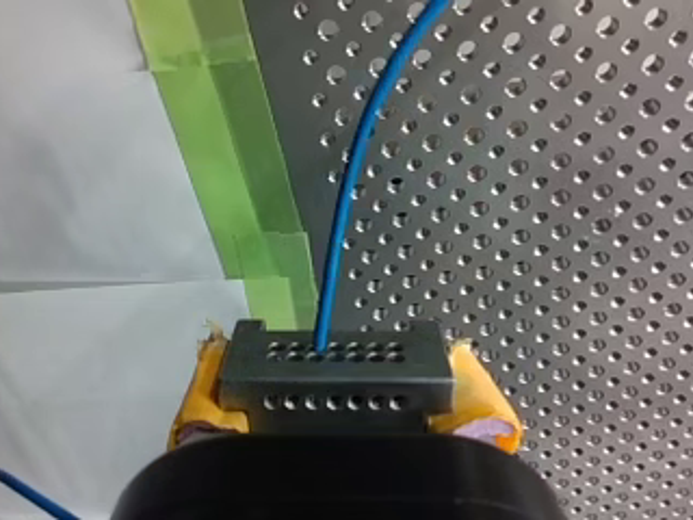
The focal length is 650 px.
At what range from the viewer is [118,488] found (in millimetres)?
506

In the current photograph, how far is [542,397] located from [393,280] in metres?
0.129

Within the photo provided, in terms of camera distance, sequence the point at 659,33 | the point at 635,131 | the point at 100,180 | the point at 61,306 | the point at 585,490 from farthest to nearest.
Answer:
the point at 585,490 → the point at 61,306 → the point at 100,180 → the point at 635,131 → the point at 659,33

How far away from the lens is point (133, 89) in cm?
31.4

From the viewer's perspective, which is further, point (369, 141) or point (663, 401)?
point (663, 401)

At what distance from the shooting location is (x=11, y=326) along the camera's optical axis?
403 millimetres

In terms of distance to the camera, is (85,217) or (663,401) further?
(663,401)

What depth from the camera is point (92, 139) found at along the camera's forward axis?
1.081 ft

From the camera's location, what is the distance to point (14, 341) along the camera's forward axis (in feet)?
1.355

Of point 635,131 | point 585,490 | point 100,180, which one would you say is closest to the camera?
point 635,131

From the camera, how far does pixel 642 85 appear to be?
1.002 feet

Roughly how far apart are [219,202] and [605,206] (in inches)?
7.82

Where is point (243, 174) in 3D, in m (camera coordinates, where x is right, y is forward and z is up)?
(-0.053, 0.335, 0.044)

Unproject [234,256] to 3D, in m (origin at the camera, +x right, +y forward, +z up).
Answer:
(-0.062, 0.362, 0.002)

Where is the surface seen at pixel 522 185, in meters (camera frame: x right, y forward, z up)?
(0.089, 0.333, 0.038)

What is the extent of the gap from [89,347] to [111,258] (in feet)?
0.253

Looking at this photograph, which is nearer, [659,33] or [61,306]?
[659,33]

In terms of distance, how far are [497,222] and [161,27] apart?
19.2 cm

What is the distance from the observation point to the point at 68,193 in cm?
34.9

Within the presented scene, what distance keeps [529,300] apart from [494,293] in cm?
2.0

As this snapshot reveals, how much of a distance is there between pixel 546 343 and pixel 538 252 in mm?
63

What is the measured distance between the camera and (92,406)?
0.448m

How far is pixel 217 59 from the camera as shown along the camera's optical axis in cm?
30.5
